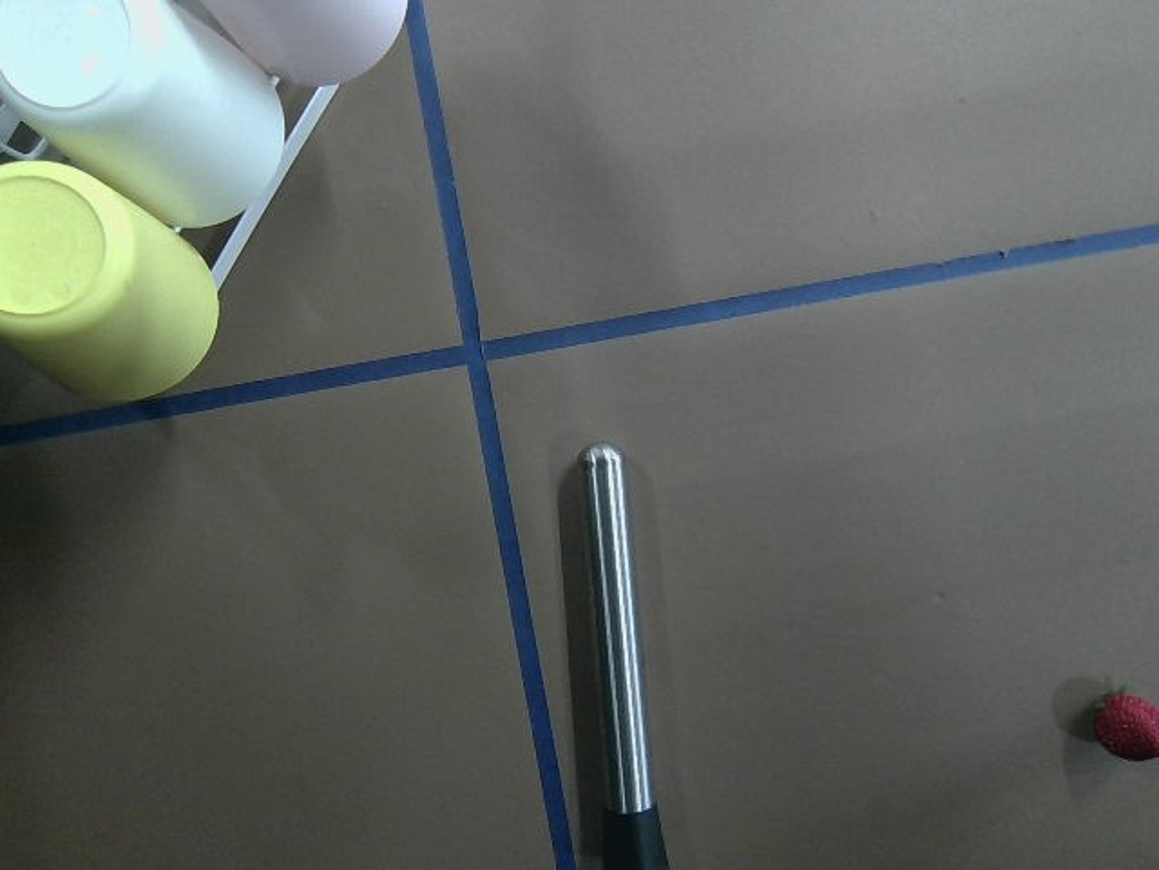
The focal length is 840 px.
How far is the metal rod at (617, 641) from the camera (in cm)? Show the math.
Actual span ≈ 17.4 cm
Edge pixels: (601, 444), (632, 813)
Span in the image = sqrt((632 - 601)^2 + (813 - 444)^2) = 370 px
Distance from the camera = focal length * actual span / span in the image = 840 * 17.4 / 370 = 39.5 cm
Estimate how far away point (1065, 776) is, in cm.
41.7
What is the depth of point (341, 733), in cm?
41.5
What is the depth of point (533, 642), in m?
0.41
